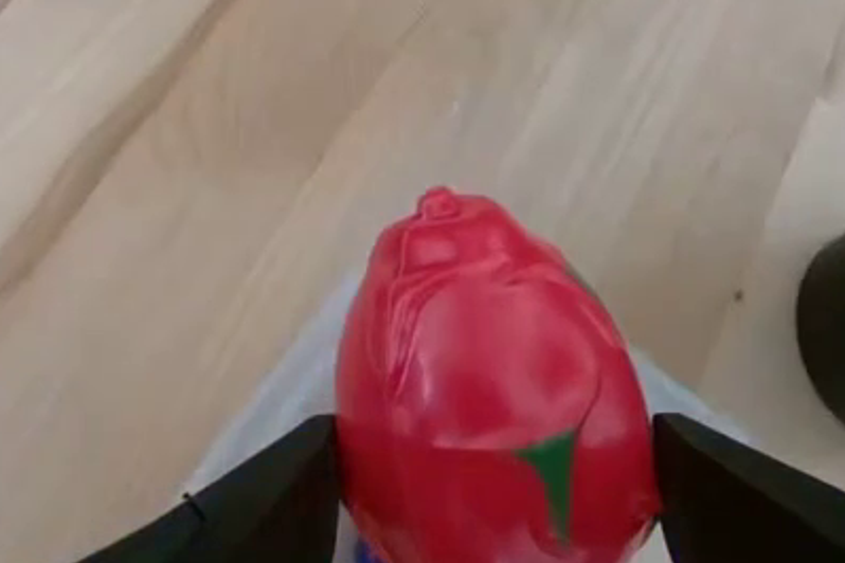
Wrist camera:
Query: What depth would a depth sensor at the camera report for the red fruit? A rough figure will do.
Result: 8 cm
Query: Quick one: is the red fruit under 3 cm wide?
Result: No
